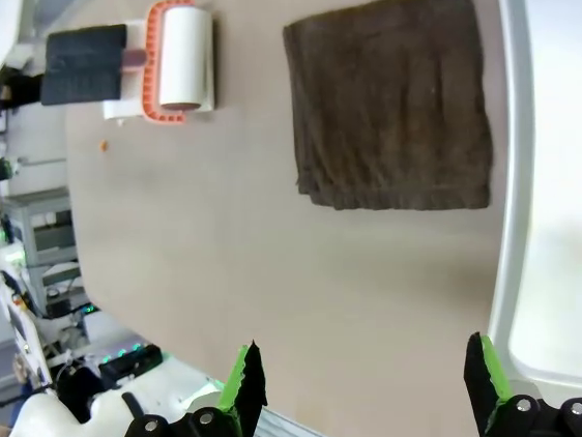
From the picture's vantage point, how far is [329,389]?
35.6cm

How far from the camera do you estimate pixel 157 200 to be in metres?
0.48

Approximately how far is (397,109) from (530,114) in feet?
0.32

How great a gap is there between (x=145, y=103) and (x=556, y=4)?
14.00 inches

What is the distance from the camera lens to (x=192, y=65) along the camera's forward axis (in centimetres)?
34.1

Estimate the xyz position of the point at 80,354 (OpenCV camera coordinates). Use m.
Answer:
(-1.287, 0.813, 1.951)

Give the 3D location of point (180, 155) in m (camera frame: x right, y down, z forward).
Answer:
(-0.132, -0.076, 0.438)

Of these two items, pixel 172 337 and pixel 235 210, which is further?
pixel 172 337

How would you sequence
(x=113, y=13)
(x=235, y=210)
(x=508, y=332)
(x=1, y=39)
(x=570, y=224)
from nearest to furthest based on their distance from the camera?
(x=570, y=224) → (x=508, y=332) → (x=235, y=210) → (x=113, y=13) → (x=1, y=39)

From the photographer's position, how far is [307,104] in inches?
12.16

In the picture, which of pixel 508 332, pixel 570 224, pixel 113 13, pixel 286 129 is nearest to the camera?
pixel 570 224

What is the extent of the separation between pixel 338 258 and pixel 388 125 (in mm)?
123

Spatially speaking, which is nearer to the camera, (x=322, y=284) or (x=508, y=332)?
(x=508, y=332)

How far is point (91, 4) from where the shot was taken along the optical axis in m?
0.55

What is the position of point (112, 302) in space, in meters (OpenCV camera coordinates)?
(-0.337, 0.156, 0.647)

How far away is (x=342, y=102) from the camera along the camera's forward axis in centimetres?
28.8

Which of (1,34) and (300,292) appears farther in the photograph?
(1,34)

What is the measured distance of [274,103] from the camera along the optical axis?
1.112 ft

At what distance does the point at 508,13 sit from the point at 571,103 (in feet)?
0.23

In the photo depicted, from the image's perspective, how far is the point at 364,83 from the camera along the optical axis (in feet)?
0.90

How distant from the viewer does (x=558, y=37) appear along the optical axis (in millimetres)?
187

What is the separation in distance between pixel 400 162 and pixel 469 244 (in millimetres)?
79

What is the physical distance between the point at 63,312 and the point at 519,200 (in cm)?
220.9
